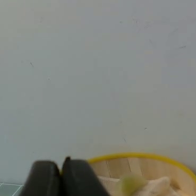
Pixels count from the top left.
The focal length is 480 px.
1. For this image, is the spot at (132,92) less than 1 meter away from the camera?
yes
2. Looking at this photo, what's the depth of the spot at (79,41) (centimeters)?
about 71.2 centimeters
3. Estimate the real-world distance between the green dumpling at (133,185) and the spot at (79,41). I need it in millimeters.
about 233 millimeters
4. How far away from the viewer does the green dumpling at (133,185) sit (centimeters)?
about 74.6 centimeters
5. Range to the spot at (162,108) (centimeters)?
about 70.9 centimeters
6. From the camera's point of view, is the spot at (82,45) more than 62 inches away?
no
